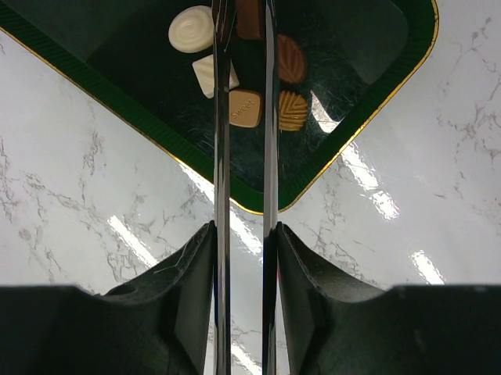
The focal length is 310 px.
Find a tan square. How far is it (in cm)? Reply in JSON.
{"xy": [244, 101], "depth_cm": 21.8}
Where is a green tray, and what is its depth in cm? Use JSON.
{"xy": [364, 46], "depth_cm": 20.5}
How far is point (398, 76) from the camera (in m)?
0.196
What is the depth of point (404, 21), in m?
0.197
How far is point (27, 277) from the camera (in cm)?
32.1
